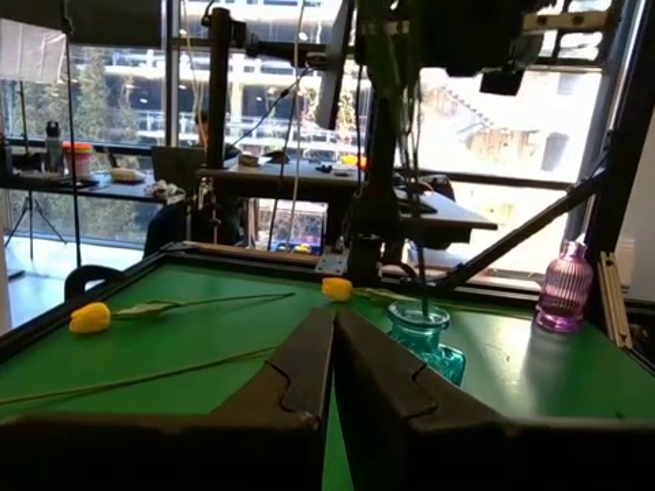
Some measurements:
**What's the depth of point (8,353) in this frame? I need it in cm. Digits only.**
42.8

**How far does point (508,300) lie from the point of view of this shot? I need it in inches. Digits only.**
29.4

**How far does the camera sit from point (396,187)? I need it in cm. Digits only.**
76.6

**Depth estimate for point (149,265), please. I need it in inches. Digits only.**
28.8

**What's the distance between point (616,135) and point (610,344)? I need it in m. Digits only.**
0.303

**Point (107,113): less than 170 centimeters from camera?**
no

